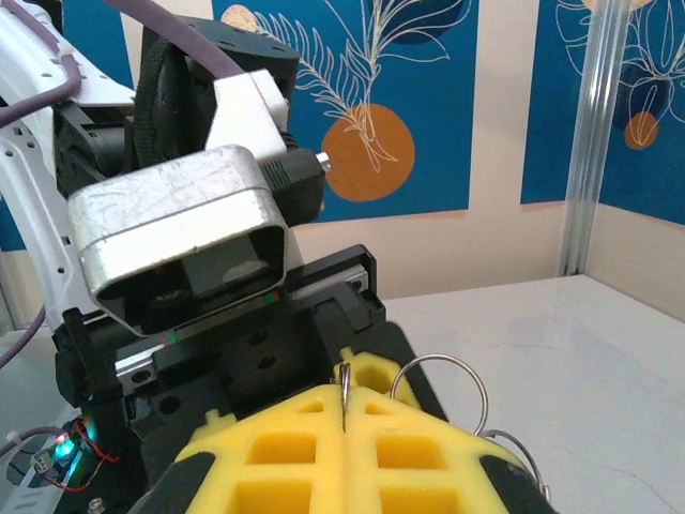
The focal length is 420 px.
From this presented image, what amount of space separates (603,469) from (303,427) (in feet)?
1.364

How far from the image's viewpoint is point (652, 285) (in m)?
0.687

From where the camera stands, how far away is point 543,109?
0.737 meters

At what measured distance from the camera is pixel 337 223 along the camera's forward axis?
0.724m

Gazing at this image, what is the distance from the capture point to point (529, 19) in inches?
26.80

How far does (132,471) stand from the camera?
375mm

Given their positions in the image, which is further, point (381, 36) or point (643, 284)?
point (643, 284)

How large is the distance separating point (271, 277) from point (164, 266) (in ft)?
0.112

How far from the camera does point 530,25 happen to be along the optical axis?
68.4cm

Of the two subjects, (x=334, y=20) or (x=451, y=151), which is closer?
(x=334, y=20)

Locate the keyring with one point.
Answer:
[480, 387]

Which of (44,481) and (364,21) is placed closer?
(44,481)

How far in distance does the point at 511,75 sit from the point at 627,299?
41.8 cm

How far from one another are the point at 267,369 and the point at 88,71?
0.274 m

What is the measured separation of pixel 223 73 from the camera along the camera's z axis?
13.9 cm

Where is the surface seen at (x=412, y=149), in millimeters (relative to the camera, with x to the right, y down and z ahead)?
(122, -182, 711)

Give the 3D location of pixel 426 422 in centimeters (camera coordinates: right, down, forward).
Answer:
(1.5, 2.9, 7.4)

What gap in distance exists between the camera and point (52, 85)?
0.267 m
